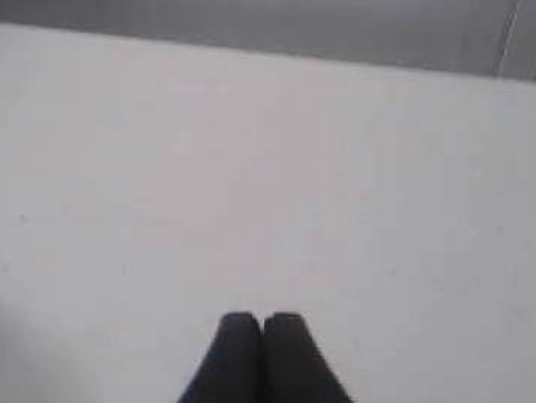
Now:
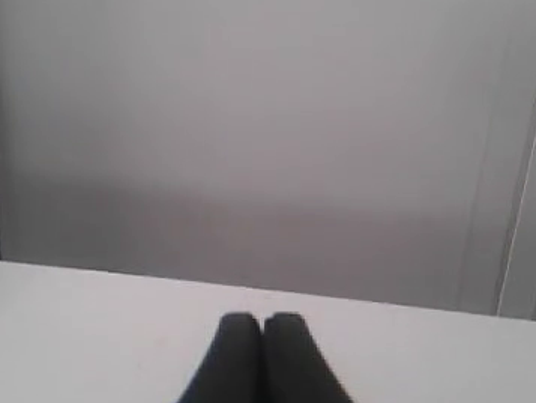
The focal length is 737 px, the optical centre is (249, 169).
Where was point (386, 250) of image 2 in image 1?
[381, 47]
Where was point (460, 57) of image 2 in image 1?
out of view
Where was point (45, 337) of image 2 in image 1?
[37, 84]
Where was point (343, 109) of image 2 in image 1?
out of view
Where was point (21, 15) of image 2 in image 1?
out of view
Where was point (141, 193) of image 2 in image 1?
out of view
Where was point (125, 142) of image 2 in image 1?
out of view
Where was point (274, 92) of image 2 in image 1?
out of view
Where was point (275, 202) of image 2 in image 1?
out of view
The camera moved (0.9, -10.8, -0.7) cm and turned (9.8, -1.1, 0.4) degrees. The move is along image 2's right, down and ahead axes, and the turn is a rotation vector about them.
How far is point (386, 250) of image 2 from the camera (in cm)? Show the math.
Match in image 1: (381, 47)
Lens distortion: small
Without the rotation = (381, 47) rotated by (-9.8, 1.1, -0.4) degrees = (393, 173)
Disparity in y = 173 - 250 = -77 px
Pixels from centre = 173 - 169 = 4 px
Depth = (focal length * move down - pixels from centre * move ahead) / disparity = (737 * (-10.8) - 4 * (-0.7)) / (-77) = (-7959.6 - (-2.8)) / (-77) = -7956.8 / (-77) = 103.3 cm
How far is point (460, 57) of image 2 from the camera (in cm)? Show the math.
Match in image 1: out of view, so can't triangulate
Depth: about 94.0 cm
